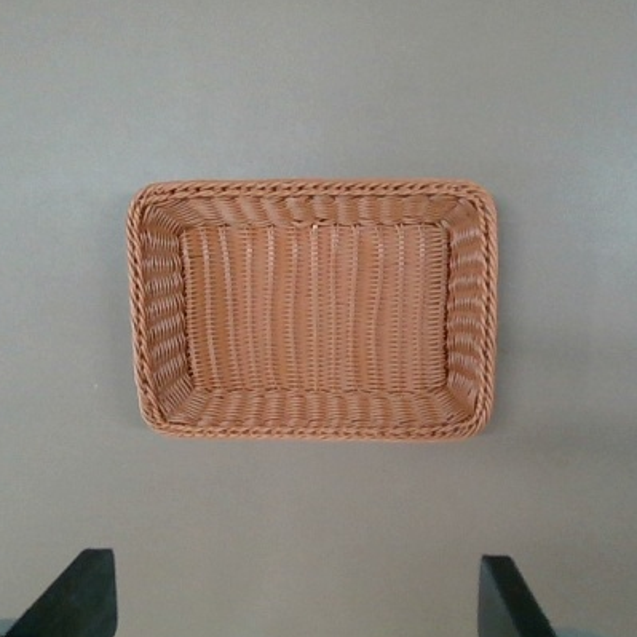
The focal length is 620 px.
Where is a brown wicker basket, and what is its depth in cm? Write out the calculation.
Position in the image: (312, 430)
Endpoints: (131, 310), (497, 310)
Size in the image = 497 - 131 = 366 px
Actual size ≈ 34.7 cm
Depth = focal length * actual size / size in the image = 620 * 34.7 / 366 = 58.8 cm
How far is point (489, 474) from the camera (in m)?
0.669
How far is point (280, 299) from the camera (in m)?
0.641
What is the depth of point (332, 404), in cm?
63.8
